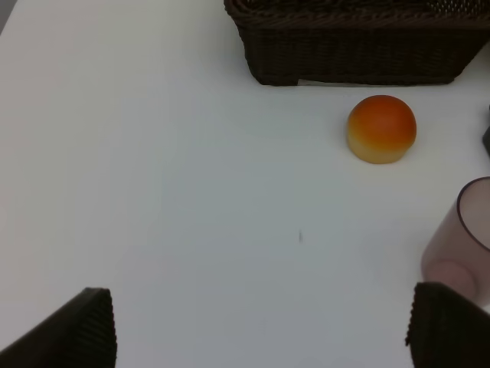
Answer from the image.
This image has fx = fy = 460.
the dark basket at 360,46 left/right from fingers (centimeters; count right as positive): 11.0
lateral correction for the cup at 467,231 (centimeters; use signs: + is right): 13.8
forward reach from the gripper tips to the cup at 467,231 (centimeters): 16.3
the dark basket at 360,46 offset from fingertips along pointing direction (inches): 14.9
